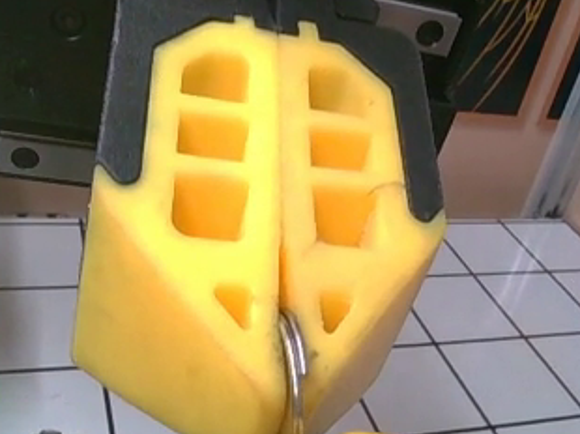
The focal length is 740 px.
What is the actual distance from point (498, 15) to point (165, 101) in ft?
2.669

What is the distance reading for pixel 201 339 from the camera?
91mm

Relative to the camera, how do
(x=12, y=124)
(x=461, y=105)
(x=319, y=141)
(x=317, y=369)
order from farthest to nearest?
(x=461, y=105) > (x=12, y=124) > (x=319, y=141) > (x=317, y=369)

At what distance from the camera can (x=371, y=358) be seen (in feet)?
0.337

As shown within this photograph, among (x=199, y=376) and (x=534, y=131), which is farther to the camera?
(x=534, y=131)

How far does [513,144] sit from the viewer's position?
957 millimetres

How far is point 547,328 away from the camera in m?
0.741

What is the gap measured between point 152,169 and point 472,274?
2.411 ft

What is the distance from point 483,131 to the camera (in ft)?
3.050

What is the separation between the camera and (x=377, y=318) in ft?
0.318

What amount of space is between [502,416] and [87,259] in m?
0.580

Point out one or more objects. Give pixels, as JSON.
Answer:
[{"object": "thin silver keyring", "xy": [294, 373]}]

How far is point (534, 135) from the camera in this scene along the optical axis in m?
0.959

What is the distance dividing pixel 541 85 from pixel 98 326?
35.43 inches

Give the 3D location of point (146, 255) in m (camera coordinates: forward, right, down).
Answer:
(0.092, -0.018, 0.005)

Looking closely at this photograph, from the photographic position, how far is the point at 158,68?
10.8 cm

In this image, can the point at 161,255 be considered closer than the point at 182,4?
Yes

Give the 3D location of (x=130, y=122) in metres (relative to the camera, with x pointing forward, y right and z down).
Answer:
(0.101, -0.022, -0.013)
